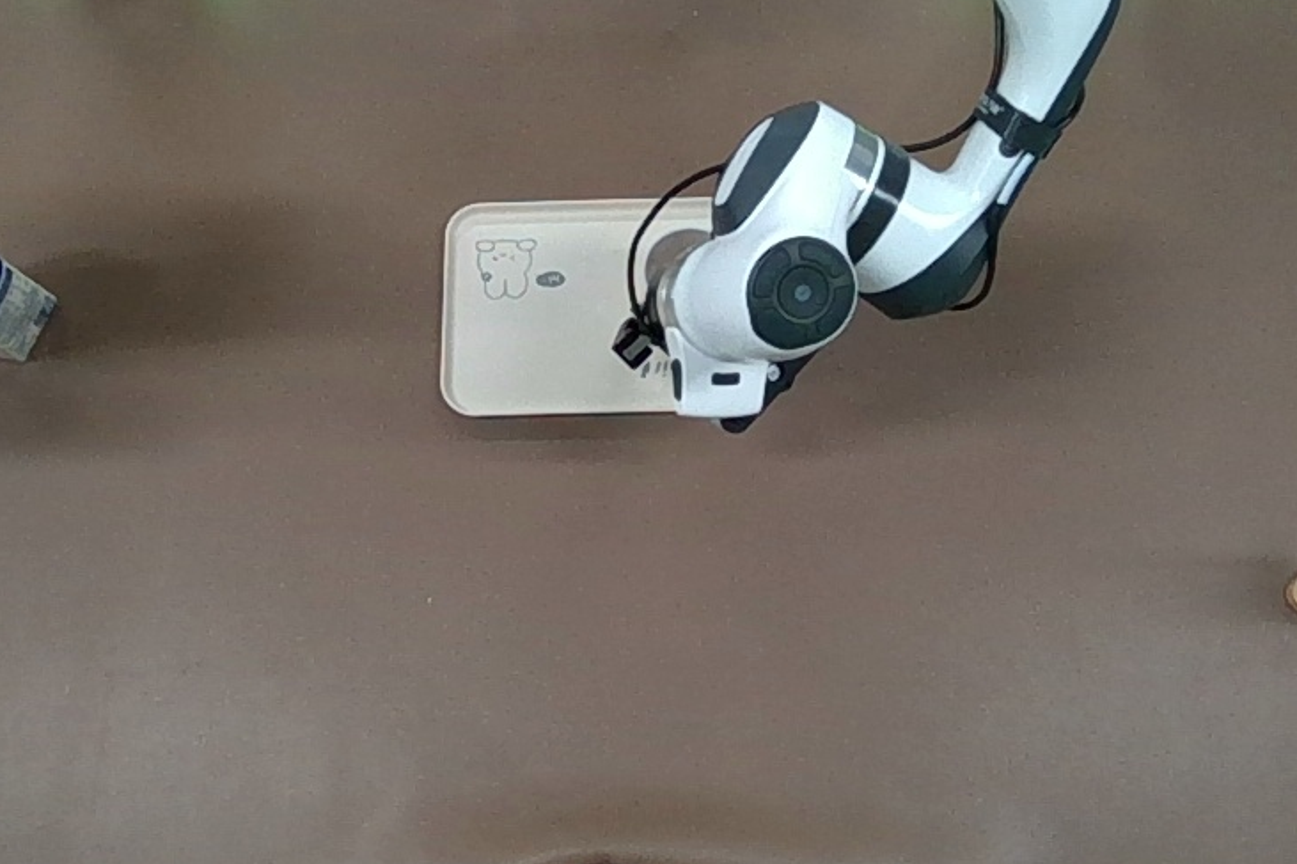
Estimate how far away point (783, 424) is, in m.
1.088
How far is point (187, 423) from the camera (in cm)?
110.5
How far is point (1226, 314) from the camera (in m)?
1.134
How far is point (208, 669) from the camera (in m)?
1.028
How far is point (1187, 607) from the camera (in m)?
1.027
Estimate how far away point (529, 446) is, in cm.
109.2
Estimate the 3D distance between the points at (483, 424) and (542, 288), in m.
0.146
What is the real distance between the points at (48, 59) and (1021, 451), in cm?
107.1
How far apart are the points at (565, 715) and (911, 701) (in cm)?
29.7
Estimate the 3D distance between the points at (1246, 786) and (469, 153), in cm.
90.4
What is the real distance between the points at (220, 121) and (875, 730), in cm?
87.3
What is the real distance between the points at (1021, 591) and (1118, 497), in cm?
13.1
